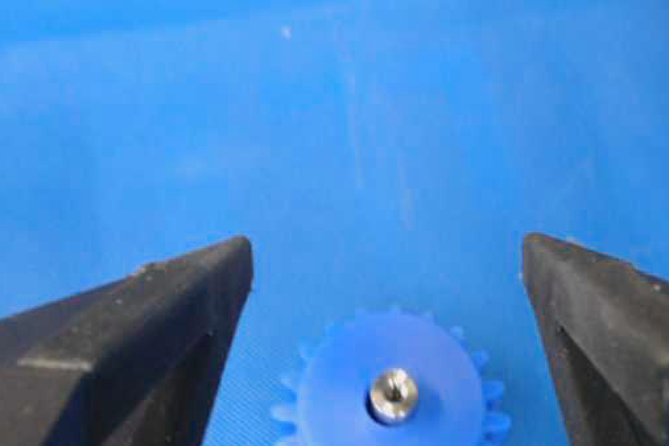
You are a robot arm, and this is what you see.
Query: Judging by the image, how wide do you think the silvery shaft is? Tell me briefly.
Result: The silvery shaft measures 12 mm across.
